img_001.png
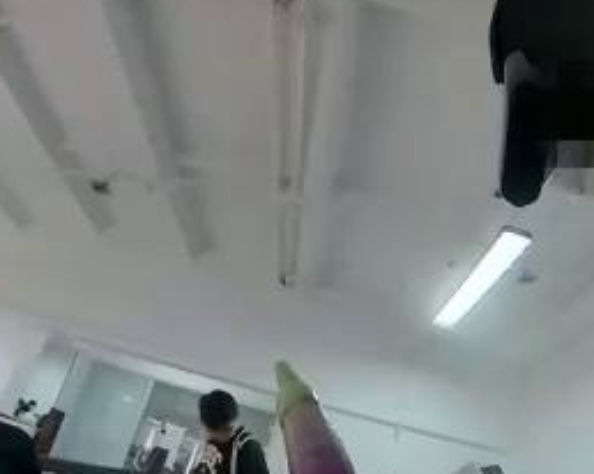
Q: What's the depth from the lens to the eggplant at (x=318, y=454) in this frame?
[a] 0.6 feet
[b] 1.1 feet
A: [a]
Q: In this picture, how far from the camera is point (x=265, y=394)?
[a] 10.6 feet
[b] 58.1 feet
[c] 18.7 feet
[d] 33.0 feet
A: [a]
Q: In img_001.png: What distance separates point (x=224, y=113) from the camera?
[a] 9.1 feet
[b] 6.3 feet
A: [a]
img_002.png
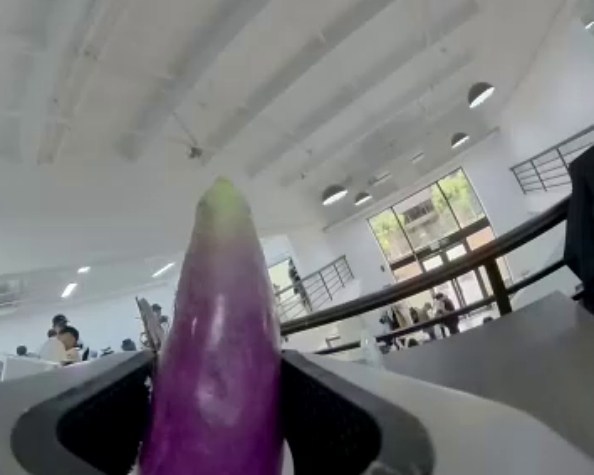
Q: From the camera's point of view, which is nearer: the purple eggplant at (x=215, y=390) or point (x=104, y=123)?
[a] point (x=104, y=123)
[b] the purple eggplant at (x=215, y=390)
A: [b]
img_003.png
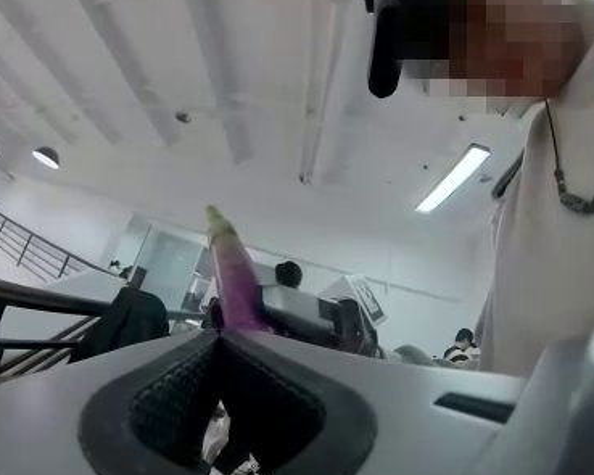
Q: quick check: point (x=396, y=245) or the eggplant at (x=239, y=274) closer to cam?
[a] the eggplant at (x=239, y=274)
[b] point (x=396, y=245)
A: [a]
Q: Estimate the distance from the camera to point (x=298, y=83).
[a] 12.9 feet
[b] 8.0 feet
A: [b]
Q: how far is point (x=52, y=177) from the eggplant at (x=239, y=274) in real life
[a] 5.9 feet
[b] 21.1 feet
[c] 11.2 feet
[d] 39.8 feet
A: [b]
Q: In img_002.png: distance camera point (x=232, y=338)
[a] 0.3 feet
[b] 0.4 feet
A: [a]
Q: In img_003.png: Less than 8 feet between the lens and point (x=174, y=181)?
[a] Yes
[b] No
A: [b]
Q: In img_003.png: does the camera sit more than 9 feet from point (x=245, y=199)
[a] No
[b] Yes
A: [b]
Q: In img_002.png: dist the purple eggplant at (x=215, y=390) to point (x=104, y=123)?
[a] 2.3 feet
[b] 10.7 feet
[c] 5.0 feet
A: [b]
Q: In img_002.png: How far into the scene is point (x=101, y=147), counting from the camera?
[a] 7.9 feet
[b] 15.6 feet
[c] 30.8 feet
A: [a]
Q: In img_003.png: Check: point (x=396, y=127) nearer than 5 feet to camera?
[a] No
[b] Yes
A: [a]
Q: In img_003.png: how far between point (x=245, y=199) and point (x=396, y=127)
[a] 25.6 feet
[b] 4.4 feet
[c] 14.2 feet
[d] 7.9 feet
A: [d]
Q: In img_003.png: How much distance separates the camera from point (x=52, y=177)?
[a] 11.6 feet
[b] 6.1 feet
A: [a]
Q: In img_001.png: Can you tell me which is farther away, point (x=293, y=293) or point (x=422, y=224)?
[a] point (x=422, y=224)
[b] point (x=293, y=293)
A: [b]
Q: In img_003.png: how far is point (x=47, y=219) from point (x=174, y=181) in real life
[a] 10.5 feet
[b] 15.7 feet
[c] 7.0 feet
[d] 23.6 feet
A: [a]
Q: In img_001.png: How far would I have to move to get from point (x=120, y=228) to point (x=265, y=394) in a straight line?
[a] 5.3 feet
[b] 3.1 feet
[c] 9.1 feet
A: [c]
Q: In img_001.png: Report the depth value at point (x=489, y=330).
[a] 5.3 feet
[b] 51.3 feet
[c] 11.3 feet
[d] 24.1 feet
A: [c]
